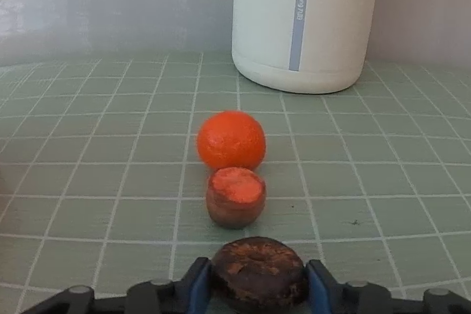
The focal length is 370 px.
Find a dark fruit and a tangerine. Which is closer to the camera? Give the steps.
Dark fruit: pixel (258, 274), depth ≈ 12.2 cm
Tangerine: pixel (230, 138), depth ≈ 20.2 cm
Compare the depths: 12.2 < 20.2
Closer: dark fruit
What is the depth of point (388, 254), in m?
0.182
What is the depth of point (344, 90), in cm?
33.0
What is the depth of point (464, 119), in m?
0.305
